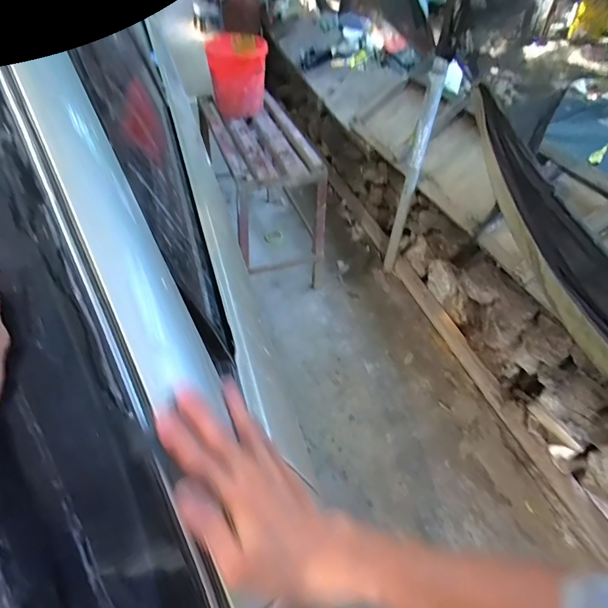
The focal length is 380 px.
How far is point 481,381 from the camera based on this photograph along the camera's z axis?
1545mm

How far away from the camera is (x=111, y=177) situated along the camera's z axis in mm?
391

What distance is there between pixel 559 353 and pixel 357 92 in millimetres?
1606

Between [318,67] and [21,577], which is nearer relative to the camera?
[21,577]

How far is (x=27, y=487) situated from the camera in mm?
263

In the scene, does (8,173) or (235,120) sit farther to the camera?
(235,120)

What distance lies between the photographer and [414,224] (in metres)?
1.873

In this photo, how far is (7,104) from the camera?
33.9cm

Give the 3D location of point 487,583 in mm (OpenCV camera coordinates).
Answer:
(148, 226, 309)

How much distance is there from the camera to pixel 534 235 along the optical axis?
3.482ft

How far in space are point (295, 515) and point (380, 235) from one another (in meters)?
1.931

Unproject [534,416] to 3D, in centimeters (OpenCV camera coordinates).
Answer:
(82.8, 40.3, 137.6)

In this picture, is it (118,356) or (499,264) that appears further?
(499,264)

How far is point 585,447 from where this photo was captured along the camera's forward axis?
125.8 centimetres

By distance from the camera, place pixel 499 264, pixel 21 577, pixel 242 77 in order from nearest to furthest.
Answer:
pixel 21 577, pixel 499 264, pixel 242 77

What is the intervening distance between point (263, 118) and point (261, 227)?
0.700 meters

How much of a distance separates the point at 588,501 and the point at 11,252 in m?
1.608

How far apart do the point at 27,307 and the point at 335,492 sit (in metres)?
1.191

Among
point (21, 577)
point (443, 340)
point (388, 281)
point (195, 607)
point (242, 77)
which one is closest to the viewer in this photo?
point (21, 577)

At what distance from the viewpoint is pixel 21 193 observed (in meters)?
0.320

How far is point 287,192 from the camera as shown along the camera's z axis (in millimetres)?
2045

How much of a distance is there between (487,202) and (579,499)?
1.053 m

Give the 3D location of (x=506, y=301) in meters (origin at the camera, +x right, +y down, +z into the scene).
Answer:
(0.760, -0.011, 1.441)
